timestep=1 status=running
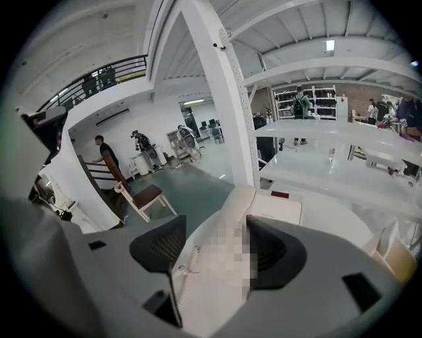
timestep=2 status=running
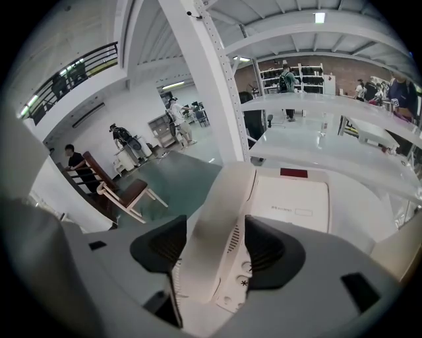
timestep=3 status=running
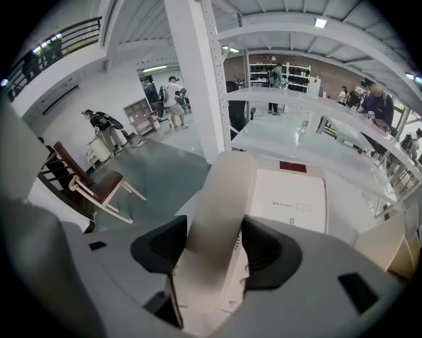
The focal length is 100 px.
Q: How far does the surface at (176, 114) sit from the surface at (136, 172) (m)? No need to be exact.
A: ~2.1 meters
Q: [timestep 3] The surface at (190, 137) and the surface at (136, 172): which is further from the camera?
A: the surface at (190, 137)
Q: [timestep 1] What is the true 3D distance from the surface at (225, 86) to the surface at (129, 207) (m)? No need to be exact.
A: ~2.7 meters
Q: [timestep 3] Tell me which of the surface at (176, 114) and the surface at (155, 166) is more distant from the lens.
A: the surface at (176, 114)
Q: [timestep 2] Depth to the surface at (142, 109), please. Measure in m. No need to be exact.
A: ~3.0 meters
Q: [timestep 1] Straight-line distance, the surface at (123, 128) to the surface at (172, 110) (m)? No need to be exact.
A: ~2.1 meters
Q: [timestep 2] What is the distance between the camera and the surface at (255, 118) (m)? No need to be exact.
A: ~1.2 meters
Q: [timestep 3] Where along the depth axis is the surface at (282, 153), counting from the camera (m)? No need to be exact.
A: ~0.7 meters
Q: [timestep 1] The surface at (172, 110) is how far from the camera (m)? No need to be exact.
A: ~3.7 meters
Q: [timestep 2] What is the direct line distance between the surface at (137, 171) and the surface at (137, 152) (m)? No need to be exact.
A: ~0.7 meters
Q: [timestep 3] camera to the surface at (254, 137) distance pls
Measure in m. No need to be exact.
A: ~0.9 meters
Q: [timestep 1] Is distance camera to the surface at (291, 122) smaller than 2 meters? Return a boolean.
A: true
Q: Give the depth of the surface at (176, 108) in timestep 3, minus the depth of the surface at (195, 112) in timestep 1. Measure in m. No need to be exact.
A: -2.5 meters
